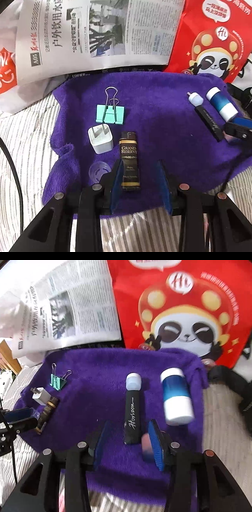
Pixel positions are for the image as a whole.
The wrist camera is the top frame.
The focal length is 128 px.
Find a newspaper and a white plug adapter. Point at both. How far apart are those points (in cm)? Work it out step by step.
Newspaper: at (101, 27), depth ≈ 14.4 cm
White plug adapter: at (100, 139), depth ≈ 14.6 cm
Difference in the image plane ≈ 17.1 cm
Depth difference = 14.6 − 14.4 = 0.2 cm
Distance = √(difference in the image plane² + depth difference²) = √(17.1² + 0.2²) = 17.1 cm
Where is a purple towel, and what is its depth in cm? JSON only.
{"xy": [163, 119], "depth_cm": 20.9}
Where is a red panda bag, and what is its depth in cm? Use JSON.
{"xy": [217, 38], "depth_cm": 17.7}
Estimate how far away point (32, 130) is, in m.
0.170
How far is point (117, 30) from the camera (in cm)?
15.6
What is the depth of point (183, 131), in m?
0.201
